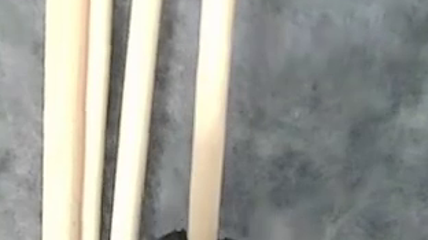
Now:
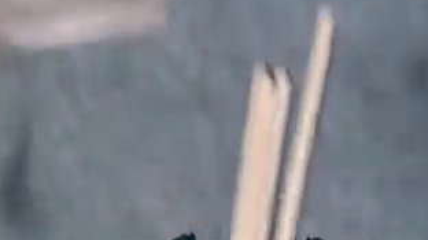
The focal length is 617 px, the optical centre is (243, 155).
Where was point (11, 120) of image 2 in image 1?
out of view
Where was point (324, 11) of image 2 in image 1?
out of view
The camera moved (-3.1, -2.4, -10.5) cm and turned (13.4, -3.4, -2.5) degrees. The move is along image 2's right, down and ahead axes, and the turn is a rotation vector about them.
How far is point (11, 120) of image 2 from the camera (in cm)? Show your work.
In image 1: out of view, so can't triangulate
Depth by eye ≈ 25.2 cm
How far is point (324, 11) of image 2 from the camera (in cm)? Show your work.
In image 1: out of view, so can't triangulate
Depth by eye ≈ 24.2 cm
